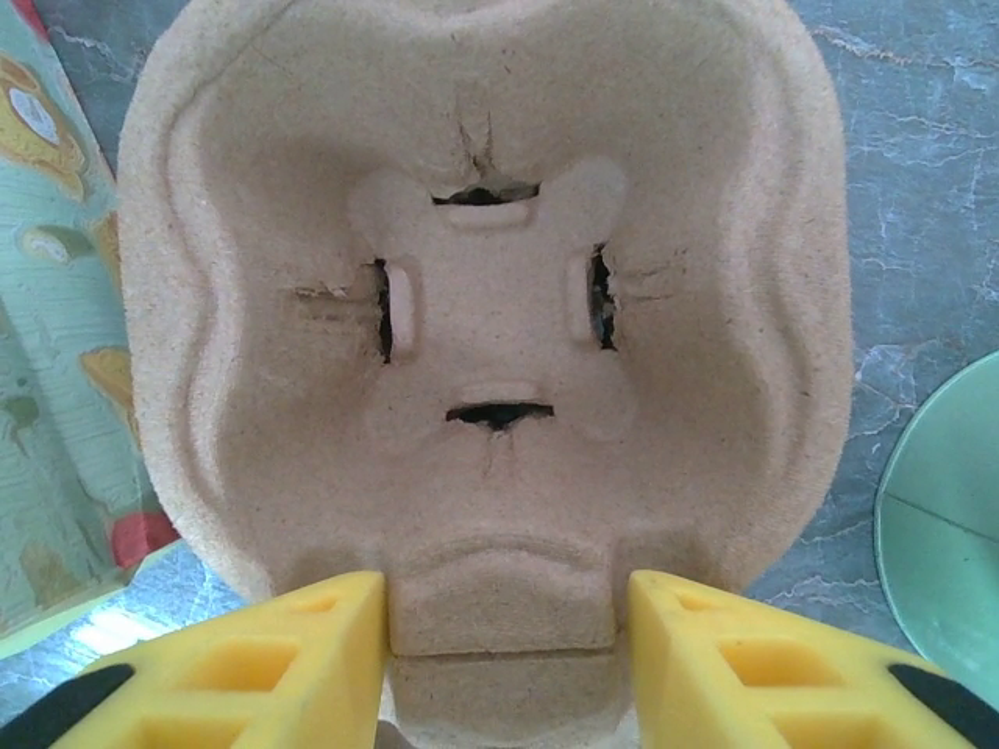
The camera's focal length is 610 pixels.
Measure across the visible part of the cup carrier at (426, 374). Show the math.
True span ≈ 10.1 cm
Edge pixels: (135, 374), (851, 374)
Apparent span = 851 - 135 = 716 px
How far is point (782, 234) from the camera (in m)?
0.085
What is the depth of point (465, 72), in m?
0.096
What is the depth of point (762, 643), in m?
0.070
